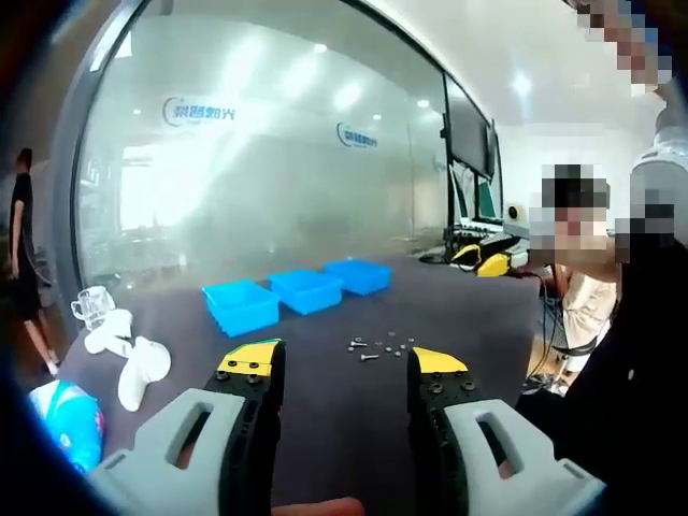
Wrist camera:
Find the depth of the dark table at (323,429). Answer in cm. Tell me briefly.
About 17.0 centimetres.
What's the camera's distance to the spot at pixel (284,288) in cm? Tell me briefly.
Estimated at 46.7 centimetres.
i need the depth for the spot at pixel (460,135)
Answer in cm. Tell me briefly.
It's 76.9 centimetres away.
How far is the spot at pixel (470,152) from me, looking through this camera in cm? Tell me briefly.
Maybe 85.2 centimetres.
